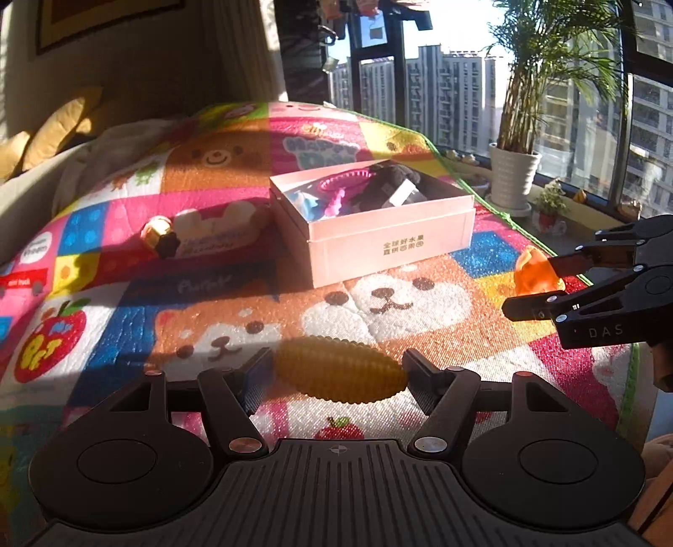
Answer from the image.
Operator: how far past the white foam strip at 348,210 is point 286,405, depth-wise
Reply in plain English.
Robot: I can't find the white foam strip in this picture.
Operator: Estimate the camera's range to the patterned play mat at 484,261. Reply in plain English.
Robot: The camera is separated from the patterned play mat at 484,261 by 13.2 inches.
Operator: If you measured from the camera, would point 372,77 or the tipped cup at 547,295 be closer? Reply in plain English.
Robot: No tipped cup in view, so I can't say.
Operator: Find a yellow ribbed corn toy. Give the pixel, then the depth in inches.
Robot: 341,370, 5.0 inches
